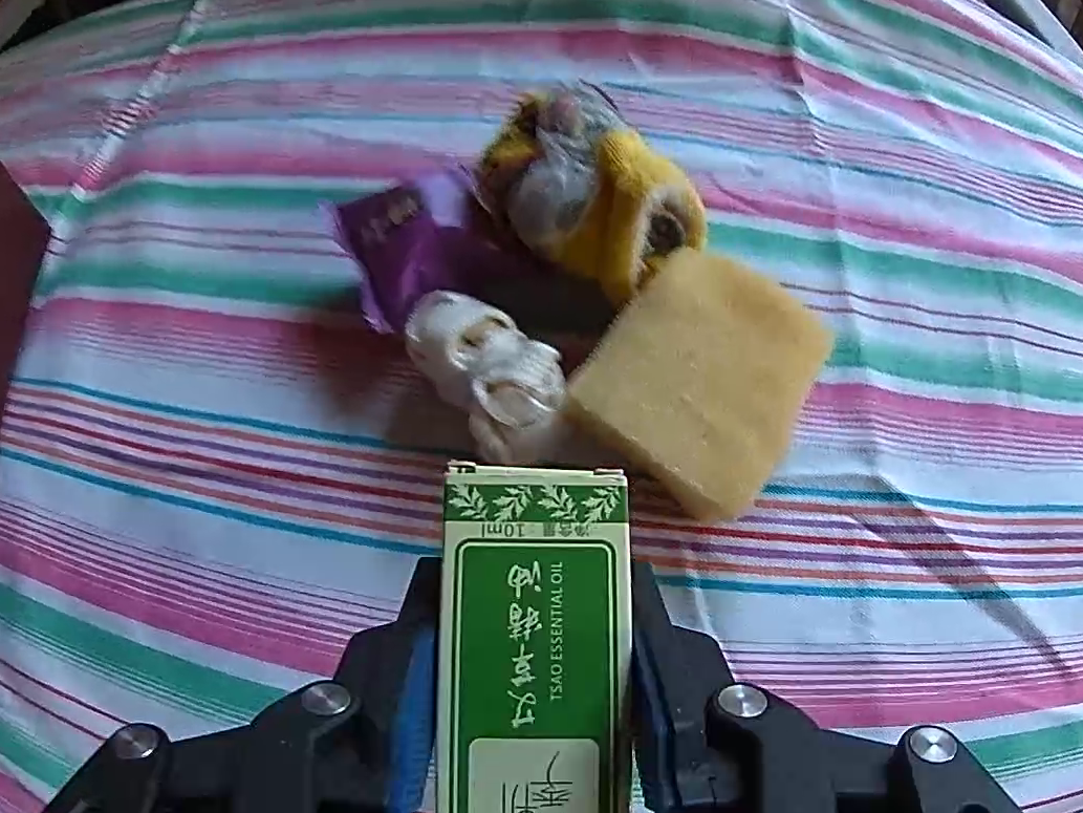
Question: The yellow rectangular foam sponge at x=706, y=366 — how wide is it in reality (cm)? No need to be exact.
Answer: around 6 centimetres

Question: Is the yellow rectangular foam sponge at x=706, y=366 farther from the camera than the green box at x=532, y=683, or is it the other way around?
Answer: the yellow rectangular foam sponge

